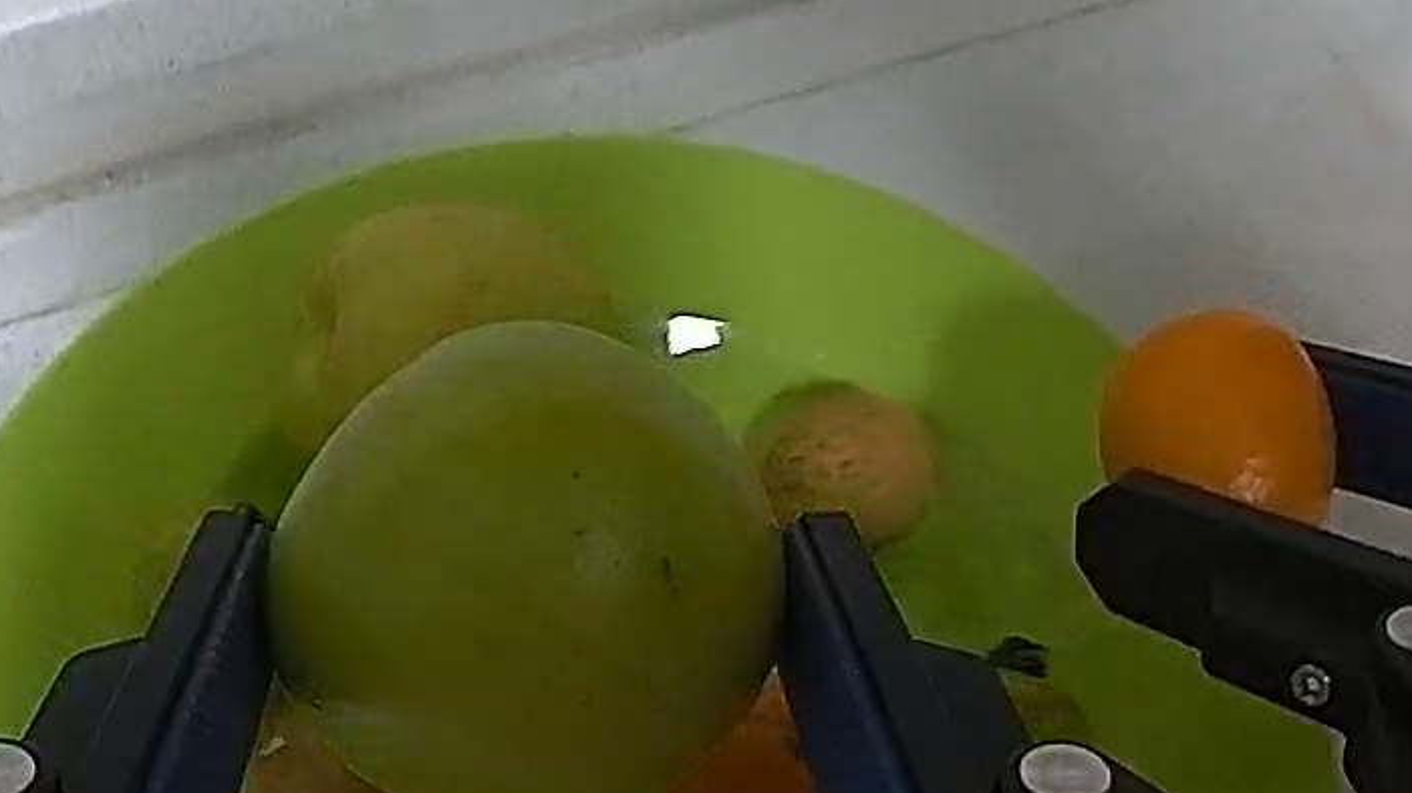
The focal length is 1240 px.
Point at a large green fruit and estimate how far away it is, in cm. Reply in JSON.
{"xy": [532, 568], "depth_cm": 9.7}
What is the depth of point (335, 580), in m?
0.101
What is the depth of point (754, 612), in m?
0.105
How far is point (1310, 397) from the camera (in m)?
0.131
